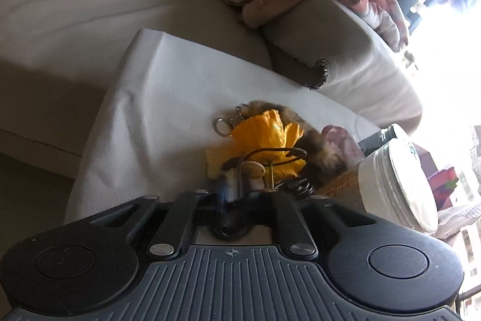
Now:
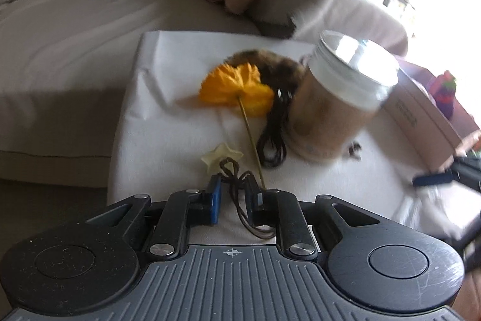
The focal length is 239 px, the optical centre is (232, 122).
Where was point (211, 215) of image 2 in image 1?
on the gripper
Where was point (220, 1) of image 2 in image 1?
[236, 6]
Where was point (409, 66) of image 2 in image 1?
[416, 149]
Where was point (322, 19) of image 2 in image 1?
[353, 77]
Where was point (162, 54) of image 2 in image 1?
[159, 73]
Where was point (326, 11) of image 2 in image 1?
[361, 71]
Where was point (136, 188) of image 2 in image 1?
hidden
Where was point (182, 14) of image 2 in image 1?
[192, 9]
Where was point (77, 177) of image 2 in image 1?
[30, 158]
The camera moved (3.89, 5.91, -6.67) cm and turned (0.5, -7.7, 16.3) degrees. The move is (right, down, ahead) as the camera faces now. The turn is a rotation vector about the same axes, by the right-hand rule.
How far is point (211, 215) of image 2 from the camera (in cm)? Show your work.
In image 1: it moves with the camera, so can't triangulate
Estimated depth ≈ 9.6 cm
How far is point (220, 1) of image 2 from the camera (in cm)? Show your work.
In image 1: (236, 6)
Lens distortion: too large to triangulate
Estimated depth ≈ 66.9 cm
